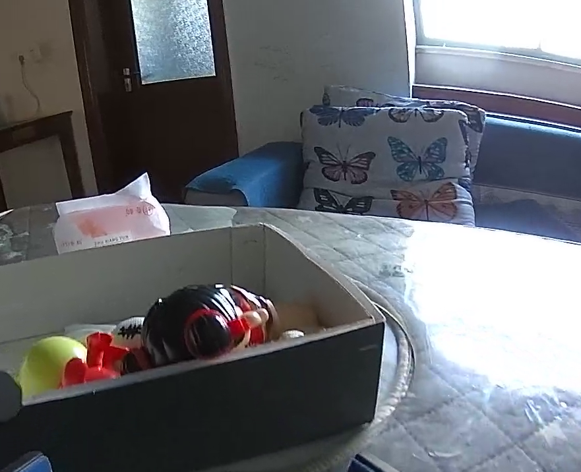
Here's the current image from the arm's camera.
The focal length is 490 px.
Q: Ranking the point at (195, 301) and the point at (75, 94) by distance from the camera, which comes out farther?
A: The point at (75, 94).
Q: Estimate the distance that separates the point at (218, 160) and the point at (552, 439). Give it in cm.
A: 232 cm.
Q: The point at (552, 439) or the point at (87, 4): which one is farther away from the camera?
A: The point at (87, 4).
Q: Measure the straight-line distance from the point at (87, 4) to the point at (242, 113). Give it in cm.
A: 111 cm.
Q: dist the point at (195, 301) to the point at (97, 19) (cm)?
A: 267 cm.
